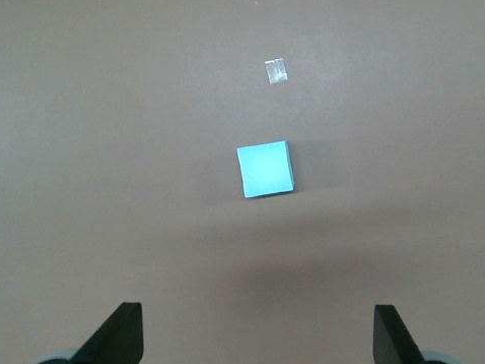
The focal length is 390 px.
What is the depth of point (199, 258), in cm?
54.8
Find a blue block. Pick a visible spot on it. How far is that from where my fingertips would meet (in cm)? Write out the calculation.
Where the fingertips would meet: pixel (259, 312), depth: about 16.4 cm
Blue block: pixel (266, 168), depth: about 47.6 cm
Forward = object depth - fingertip depth = 47.6 - 16.4 = 31.2 cm
Right of the fingertips: about -1.1 cm
Down from the fingertips: about -5.6 cm
Distance = sqrt(forward^2 + right^2 + down^2) = sqrt(31.2^2 + (-1.1)^2 + (-5.6)^2) = 31.7 cm
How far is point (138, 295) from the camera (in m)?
0.556
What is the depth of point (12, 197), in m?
0.550
